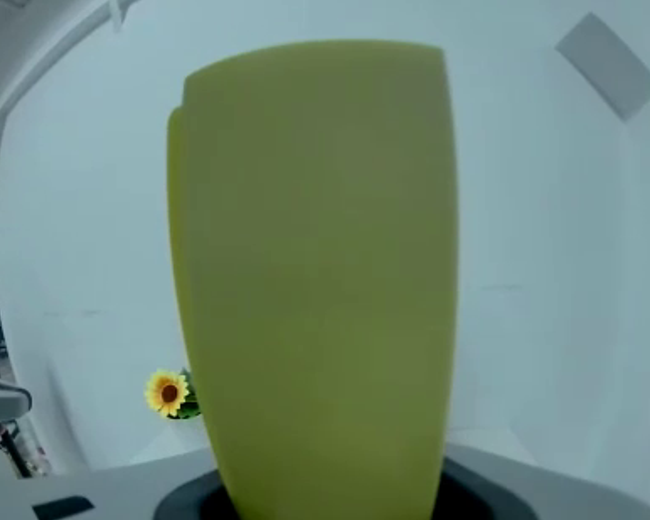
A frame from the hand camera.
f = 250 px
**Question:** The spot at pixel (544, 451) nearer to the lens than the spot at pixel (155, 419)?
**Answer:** yes

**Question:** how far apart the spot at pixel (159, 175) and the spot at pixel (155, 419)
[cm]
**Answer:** 62 cm

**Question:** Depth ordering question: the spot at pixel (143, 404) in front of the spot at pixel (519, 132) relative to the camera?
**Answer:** no

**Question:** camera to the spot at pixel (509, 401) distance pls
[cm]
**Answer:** 38 cm

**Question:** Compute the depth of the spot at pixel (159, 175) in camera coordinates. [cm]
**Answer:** 55 cm

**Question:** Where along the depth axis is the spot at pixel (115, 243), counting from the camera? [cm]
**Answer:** 58 cm

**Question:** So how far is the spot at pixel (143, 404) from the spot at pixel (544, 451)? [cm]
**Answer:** 104 cm

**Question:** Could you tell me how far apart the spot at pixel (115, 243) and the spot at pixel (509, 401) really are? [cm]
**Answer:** 99 cm

